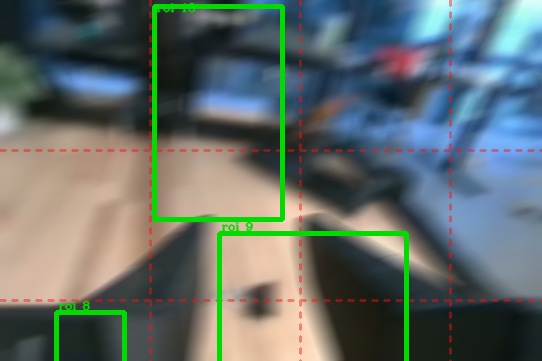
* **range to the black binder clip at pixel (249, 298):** 32.5cm.
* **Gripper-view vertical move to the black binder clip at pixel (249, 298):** Down.
